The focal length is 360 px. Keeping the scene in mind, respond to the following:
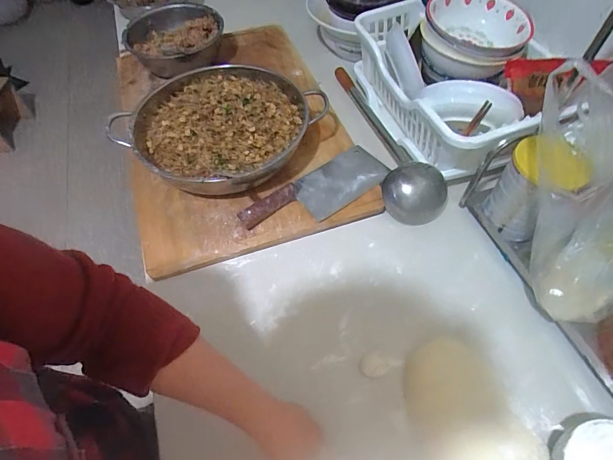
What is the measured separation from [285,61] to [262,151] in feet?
1.246

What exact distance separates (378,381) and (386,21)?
750mm

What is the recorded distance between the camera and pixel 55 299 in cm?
28.3

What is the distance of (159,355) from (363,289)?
1.051ft

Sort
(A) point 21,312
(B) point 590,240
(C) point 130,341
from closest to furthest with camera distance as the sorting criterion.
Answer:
(A) point 21,312 < (C) point 130,341 < (B) point 590,240

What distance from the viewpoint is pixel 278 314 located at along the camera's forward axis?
0.555m

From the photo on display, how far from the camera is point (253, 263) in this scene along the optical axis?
61.1cm

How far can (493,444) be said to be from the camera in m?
0.418

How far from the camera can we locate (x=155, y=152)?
710 millimetres

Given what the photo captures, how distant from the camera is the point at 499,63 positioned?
0.624 meters

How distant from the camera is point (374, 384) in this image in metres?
0.499

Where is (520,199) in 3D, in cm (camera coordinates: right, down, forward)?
(31.9, -4.5, 54.0)

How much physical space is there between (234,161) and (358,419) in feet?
1.601

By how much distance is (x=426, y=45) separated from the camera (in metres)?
0.648

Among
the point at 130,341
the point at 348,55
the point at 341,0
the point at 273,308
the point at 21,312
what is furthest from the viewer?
the point at 348,55

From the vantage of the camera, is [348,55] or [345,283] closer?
[345,283]

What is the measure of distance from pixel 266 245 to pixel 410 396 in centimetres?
31.6

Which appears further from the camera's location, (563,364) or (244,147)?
(244,147)

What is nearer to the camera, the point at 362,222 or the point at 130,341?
the point at 130,341

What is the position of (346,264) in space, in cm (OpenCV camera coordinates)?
(6.6, 5.6, 59.2)

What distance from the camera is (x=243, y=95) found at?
719 millimetres

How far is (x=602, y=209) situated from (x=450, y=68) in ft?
1.203

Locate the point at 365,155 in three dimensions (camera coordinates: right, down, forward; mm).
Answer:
(115, -144, 701)
